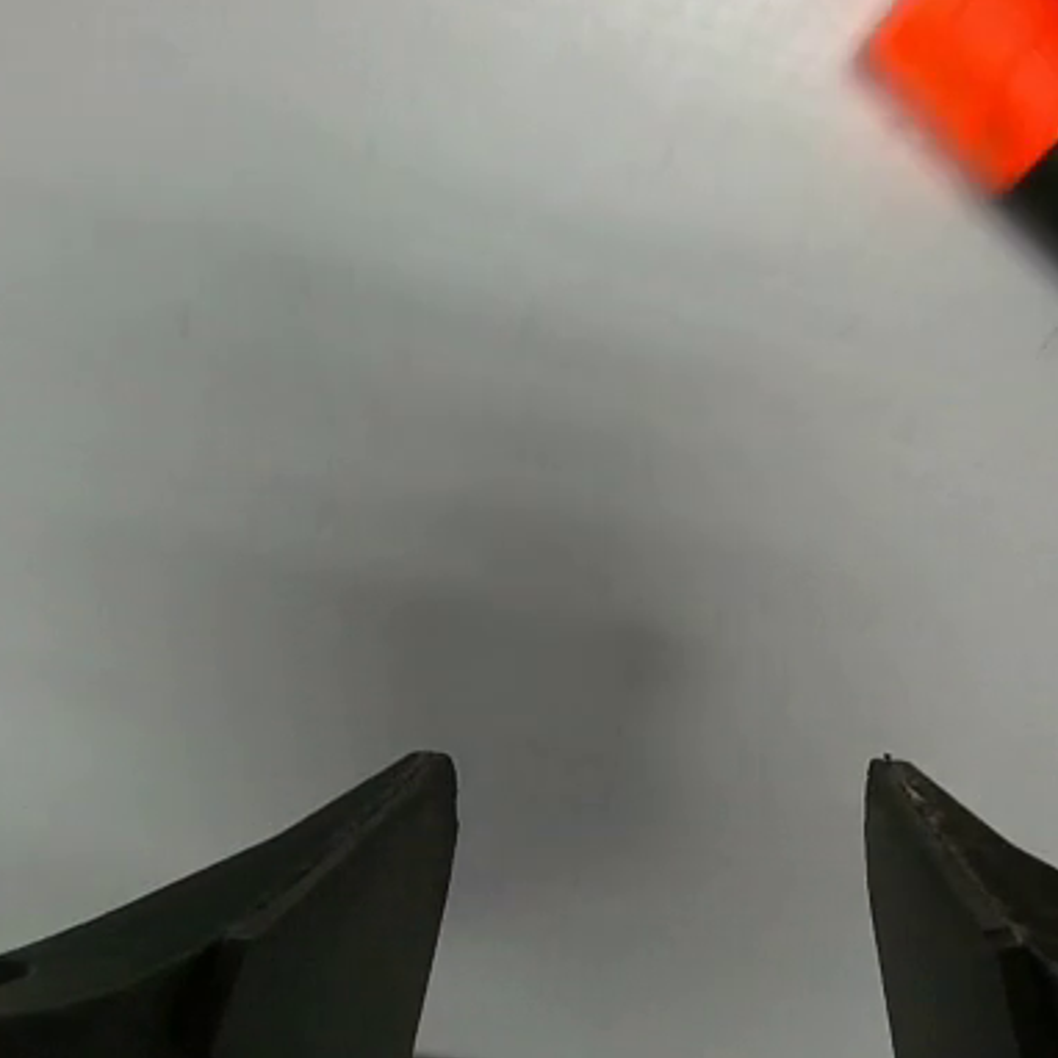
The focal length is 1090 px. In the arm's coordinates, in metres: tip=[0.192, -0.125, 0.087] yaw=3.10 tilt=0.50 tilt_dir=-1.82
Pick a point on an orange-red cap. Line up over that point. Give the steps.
Orange-red cap: at (995, 65)
Going straight down, the gripper lands at: (626, 584)
Gap right in the image ≈ 0.062 m
Gap up in the image ≈ 0.094 m
Image right, in the arm's axes = (cos(yaw), sin(yaw)) = (cos(3.10), sin(3.10)) = (-0.999, 0.042)
Image up, in the arm's axes = (-sin(yaw), cos(yaw)) = (-0.042, -0.999)
Move = gap right × image right + gap up × image up = 0.062 × (-0.999, 0.042) + 0.094 × (-0.042, -0.999) = (-0.066, -0.091) m
New position = tip + move = (0.192, -0.125) + (-0.066, -0.091) = (0.126, -0.216) m
Distance to move = √((-0.066)² + (-0.091)²) = 0.112 m
Lined up already (within 0.02 m)? 0.112 ≥ 0.02, so no
